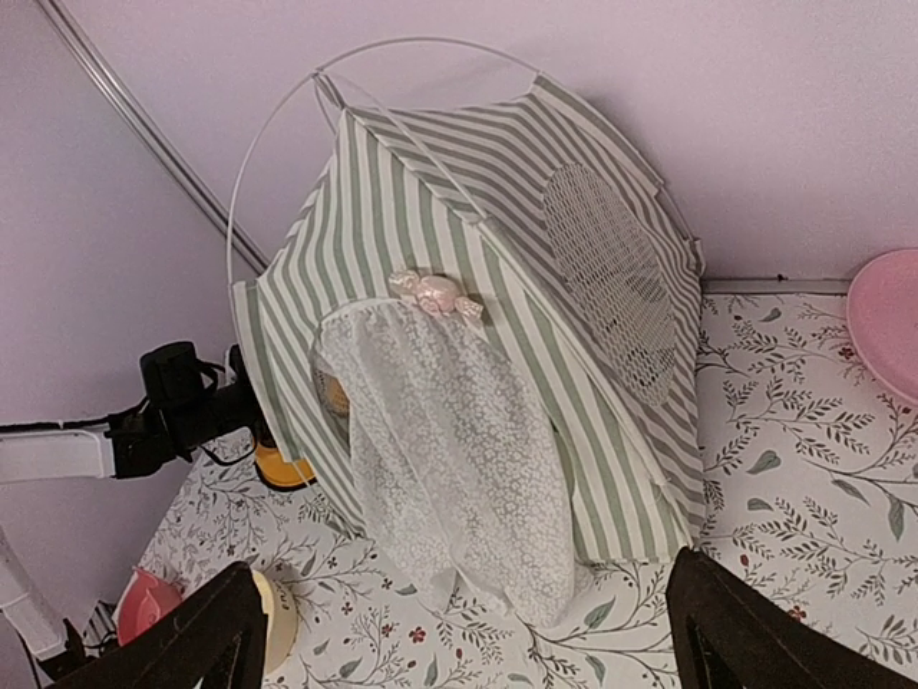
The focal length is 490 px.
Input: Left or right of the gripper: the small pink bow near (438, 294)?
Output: Left.
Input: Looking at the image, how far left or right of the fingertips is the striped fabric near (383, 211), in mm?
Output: 46 mm left.
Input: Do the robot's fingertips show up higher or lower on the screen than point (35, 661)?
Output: Higher.
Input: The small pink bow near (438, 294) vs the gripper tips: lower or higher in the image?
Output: Higher.
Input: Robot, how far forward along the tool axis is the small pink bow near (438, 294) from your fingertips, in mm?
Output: About 176 mm.
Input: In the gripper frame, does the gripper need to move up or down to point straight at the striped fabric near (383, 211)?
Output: Up.
